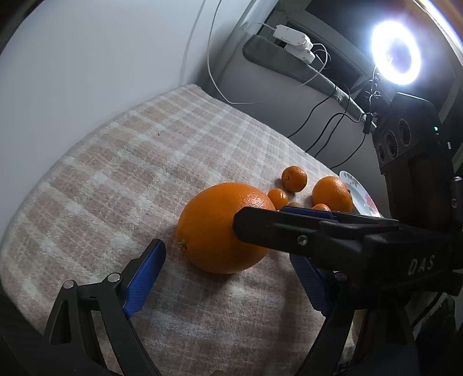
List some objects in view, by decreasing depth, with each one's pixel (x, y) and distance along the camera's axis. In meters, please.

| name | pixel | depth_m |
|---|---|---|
| white floral plate | [362, 202] | 0.360 |
| orange fruit | [294, 179] | 0.238 |
| orange fruit | [330, 191] | 0.227 |
| orange fruit | [205, 235] | 0.100 |

